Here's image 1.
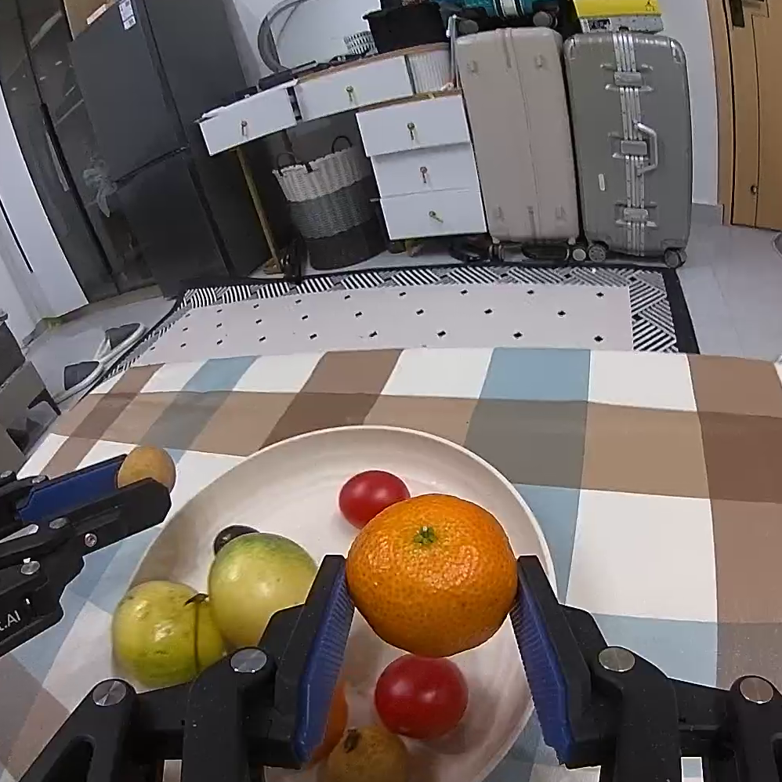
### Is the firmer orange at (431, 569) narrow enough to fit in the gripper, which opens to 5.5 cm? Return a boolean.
True

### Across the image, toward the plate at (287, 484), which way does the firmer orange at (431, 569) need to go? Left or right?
Left

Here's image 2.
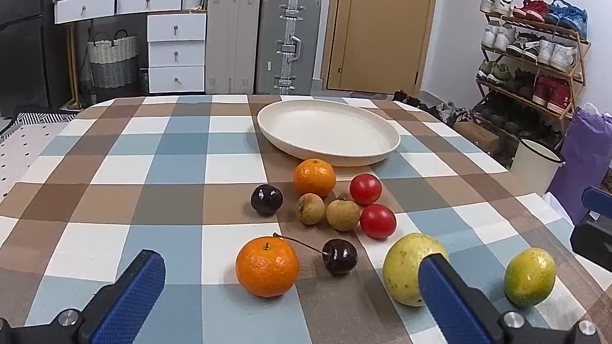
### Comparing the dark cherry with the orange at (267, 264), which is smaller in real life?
The dark cherry

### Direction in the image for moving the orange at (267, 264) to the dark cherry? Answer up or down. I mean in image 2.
Up

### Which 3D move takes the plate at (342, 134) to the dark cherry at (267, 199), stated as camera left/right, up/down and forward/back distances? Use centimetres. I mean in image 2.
Left 9 cm / down 7 cm / back 18 cm

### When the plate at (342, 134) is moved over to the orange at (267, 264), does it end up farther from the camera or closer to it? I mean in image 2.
Closer

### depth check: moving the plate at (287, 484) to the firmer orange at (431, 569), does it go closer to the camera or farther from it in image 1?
Closer

